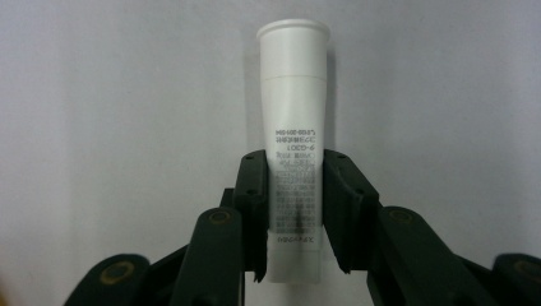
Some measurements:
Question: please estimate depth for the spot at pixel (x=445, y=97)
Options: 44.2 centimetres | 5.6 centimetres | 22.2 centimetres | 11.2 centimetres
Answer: 11.2 centimetres

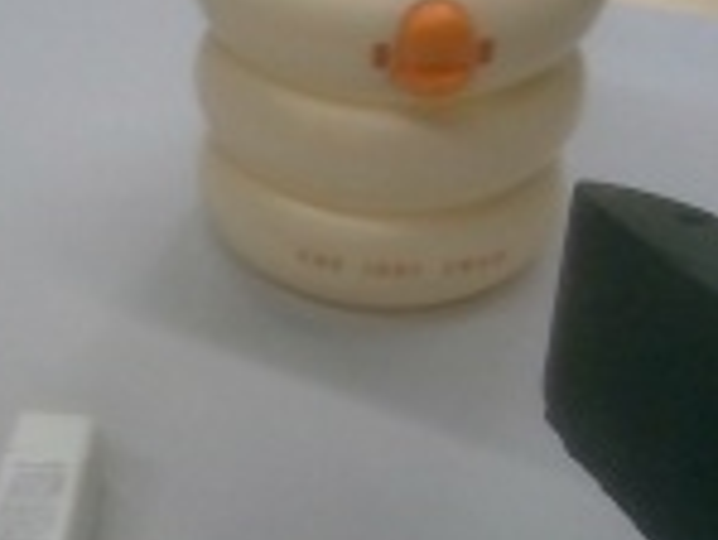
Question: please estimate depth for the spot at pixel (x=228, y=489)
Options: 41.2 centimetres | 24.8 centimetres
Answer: 24.8 centimetres

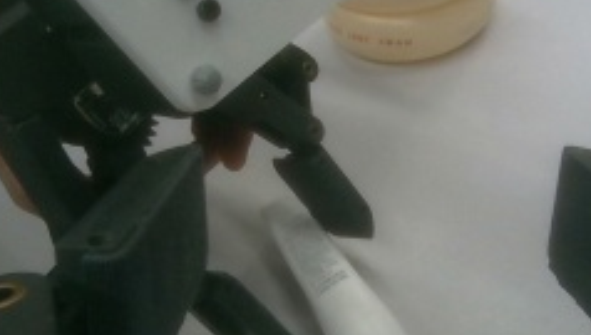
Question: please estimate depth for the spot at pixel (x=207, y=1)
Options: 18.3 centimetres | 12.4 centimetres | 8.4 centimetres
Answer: 12.4 centimetres

